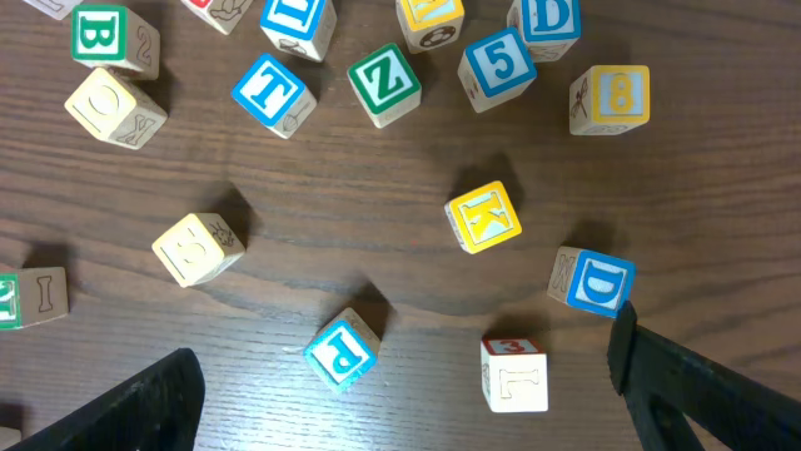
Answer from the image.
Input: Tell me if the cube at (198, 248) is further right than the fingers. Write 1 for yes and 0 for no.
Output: 0
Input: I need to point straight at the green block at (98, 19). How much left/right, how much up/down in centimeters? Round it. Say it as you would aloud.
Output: Left by sixteen centimetres, up by eight centimetres
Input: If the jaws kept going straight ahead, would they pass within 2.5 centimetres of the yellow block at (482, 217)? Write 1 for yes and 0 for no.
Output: 0
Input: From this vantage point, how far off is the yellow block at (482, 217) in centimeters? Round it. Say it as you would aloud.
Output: Twenty-one centimetres
